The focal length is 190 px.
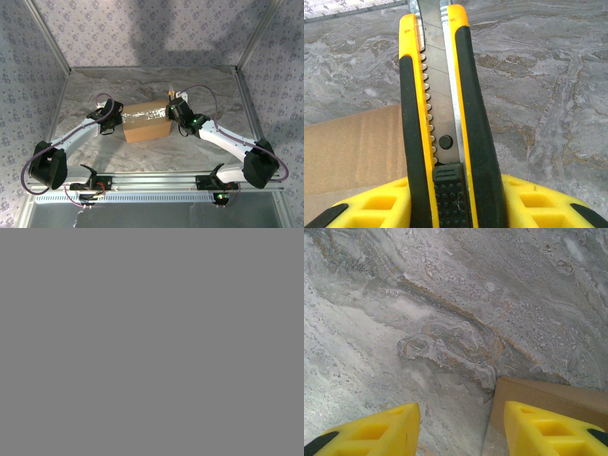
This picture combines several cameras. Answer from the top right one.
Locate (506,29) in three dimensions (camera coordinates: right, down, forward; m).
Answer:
(0.094, -0.160, 0.348)

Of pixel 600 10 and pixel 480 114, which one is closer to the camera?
pixel 480 114

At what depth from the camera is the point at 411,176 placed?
2.75 inches

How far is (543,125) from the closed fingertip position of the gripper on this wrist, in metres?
0.204

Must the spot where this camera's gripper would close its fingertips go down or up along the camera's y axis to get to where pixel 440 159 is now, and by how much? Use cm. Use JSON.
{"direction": "up", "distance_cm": 1.7}

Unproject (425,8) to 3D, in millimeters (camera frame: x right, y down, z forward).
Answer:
(-14, -46, 80)

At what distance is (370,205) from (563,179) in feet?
0.751

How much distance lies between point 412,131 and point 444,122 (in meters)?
0.013

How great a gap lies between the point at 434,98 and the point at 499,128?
0.207m

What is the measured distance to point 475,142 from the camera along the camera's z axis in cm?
6.7

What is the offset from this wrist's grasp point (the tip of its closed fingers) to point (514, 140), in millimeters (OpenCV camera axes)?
(79, 1, 164)

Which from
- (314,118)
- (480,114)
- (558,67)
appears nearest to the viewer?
(480,114)

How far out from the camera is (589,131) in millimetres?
240

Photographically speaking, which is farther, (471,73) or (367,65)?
(367,65)

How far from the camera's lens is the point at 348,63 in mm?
411

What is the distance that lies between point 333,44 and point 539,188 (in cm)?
54.8

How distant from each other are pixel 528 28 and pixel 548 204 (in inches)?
13.61

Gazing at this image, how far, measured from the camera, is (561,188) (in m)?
0.220

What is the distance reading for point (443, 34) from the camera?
0.254 feet

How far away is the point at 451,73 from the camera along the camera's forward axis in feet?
0.245

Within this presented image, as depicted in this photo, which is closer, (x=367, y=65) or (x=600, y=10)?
(x=600, y=10)

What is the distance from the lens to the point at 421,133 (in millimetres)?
72

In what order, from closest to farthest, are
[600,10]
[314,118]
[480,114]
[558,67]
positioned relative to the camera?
[480,114] → [558,67] → [600,10] → [314,118]

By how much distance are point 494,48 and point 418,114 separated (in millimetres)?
300

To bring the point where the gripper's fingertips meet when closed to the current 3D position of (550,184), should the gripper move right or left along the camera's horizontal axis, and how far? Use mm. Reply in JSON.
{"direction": "right", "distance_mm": 113}

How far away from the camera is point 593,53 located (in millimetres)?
286

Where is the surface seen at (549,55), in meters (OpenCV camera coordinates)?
(0.153, -0.097, 0.303)
